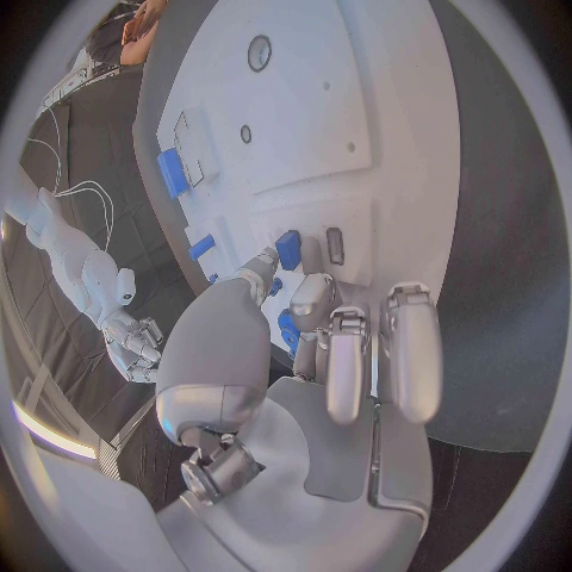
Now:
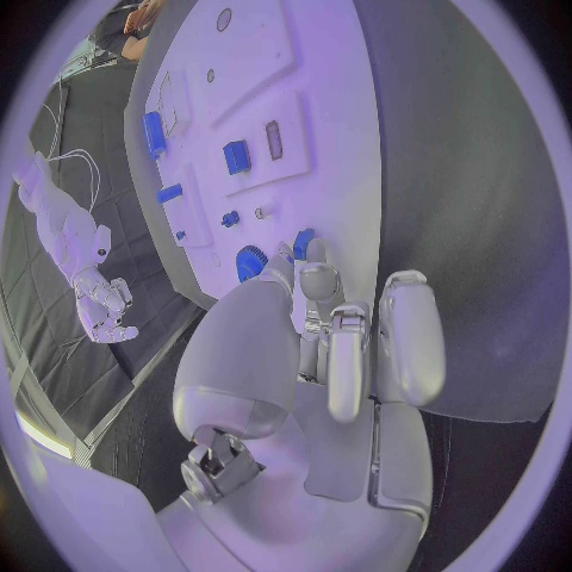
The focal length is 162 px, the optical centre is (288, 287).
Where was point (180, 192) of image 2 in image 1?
[212, 244]
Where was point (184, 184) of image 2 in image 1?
[215, 235]
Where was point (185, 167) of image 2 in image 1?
[217, 221]
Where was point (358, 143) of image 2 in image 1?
[423, 274]
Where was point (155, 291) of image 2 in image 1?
[177, 297]
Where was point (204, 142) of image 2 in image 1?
[240, 204]
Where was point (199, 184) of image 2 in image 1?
[234, 240]
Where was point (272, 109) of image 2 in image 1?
[336, 213]
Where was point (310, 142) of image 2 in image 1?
[375, 257]
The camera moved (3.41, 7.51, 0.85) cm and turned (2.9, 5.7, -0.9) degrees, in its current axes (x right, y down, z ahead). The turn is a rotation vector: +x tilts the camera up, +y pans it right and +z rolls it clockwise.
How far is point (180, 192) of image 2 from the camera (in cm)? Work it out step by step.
In image 1: (212, 244)
Lens distortion: too large to triangulate
Depth by eye ≈ 19.9 cm
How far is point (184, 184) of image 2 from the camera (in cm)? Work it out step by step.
In image 1: (215, 235)
Lens distortion: too large to triangulate
Depth by eye ≈ 19.2 cm
